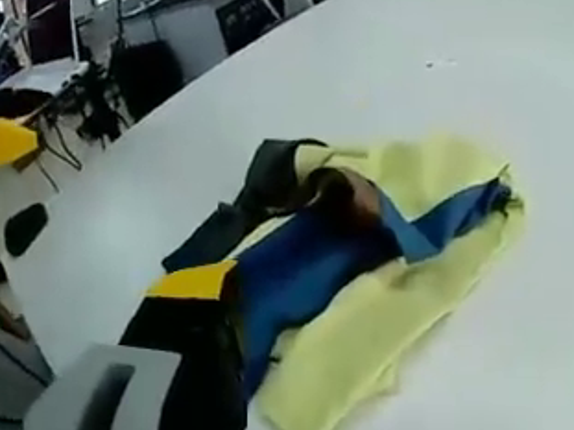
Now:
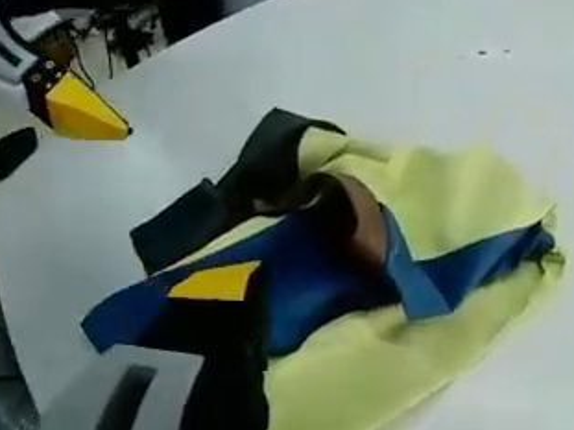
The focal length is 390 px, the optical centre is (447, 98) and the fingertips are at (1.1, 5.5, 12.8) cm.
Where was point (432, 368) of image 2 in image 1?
[435, 301]
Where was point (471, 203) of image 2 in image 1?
[439, 172]
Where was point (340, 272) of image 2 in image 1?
[348, 242]
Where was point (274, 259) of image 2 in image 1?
[293, 244]
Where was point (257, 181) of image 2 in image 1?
[265, 193]
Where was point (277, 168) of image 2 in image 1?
[280, 180]
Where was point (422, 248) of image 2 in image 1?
[409, 211]
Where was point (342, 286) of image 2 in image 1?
[352, 252]
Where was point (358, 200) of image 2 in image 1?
[354, 181]
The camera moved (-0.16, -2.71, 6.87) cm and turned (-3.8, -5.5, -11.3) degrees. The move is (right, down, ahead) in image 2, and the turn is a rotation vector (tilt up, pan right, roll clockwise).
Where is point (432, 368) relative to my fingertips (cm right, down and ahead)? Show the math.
In image 1: (435, 301)
Lens distortion: too large to triangulate
Depth by eye ~ 17.0 cm
Right of the camera ~ -0.8 cm
Down from the camera ~ 14.2 cm
From the fingertips = (right, down, depth) - fingertips = (-0.8, 14.2, 17.0) - (1.1, 5.5, 12.8) = (-1.9, 8.7, 4.2) cm
Between the fingers? no
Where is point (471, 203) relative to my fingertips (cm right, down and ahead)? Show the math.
In image 1: (439, 172)
Lens distortion: small
Without the rotation = (439, 172) rotated by (3.8, 5.5, 11.3) degrees = (464, 146)
Parallax in y = 146 - 203 = -57 px
Pixels from centre = 146 - 98 = 48 px
Depth = (focal length * move down - pixels from centre * move ahead) / parallax = (390 * (-2.71) - 48 * 6.87) / (-57) = (-1056.9 - 329.76) / (-57) = -1386.66 / (-57) = 24.3 cm
Right of the camera ~ 1.6 cm
Down from the camera ~ 6.8 cm
From the fingertips = (right, down, depth) - fingertips = (1.6, 6.8, 24.3) - (1.1, 5.5, 12.8) = (0.5, 1.3, 11.5) cm
Between the fingers? no
